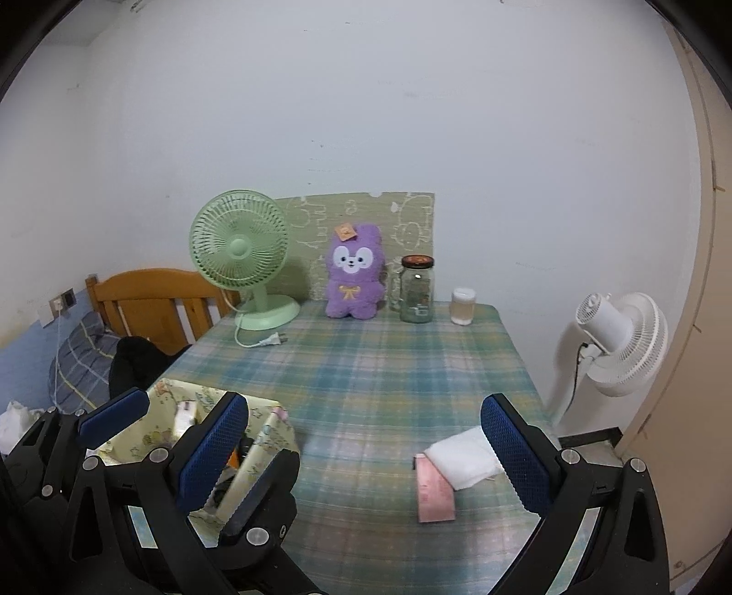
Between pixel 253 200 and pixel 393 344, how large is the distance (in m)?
0.396

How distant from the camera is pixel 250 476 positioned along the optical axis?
20.5 centimetres

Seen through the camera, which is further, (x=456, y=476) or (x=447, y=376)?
(x=447, y=376)

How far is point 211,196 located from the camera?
66.7cm

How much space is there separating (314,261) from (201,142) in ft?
1.642

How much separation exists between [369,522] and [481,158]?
0.715 metres

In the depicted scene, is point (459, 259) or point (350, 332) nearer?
point (350, 332)

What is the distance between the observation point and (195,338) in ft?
2.867

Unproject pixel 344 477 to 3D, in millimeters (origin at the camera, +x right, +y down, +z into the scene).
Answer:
(-22, 191, 294)

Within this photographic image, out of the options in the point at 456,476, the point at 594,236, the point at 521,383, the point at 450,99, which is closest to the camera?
the point at 456,476

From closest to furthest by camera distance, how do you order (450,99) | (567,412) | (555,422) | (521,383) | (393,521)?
(393,521) → (521,383) → (450,99) → (555,422) → (567,412)

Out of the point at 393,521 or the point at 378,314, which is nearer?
the point at 393,521

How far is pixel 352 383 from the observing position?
17.77 inches

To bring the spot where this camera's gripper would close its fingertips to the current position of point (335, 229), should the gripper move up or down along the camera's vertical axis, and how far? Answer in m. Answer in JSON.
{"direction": "up", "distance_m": 0.242}

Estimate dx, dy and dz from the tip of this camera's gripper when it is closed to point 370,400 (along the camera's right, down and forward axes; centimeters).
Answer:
(0.9, 9.3, 28.7)

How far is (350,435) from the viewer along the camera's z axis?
353mm

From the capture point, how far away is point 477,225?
0.621 metres

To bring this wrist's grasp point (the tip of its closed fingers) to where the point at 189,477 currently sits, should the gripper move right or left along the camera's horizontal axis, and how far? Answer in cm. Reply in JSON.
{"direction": "left", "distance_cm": 5.2}

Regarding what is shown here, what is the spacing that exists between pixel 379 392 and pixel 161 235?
856 mm

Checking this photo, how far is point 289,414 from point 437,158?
0.607 metres

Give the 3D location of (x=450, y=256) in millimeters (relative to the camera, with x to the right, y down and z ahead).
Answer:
(216, -145, 666)

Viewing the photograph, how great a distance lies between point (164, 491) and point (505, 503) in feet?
1.072

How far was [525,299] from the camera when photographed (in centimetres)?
68.1

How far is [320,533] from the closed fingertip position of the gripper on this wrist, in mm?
219

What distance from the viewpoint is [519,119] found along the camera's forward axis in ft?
1.567

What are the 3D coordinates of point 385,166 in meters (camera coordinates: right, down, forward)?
(0.051, -0.346, 0.592)

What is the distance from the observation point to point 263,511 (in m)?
0.074
